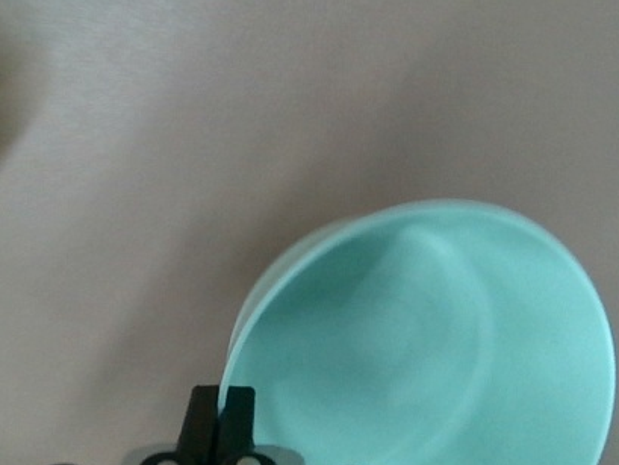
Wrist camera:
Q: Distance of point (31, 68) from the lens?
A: Point (31, 68) sits about 8.3 in away.
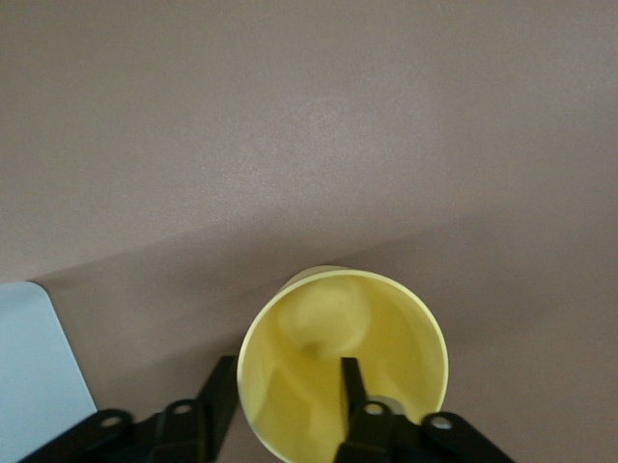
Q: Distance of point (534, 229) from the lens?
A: Point (534, 229) sits about 8.5 in away.
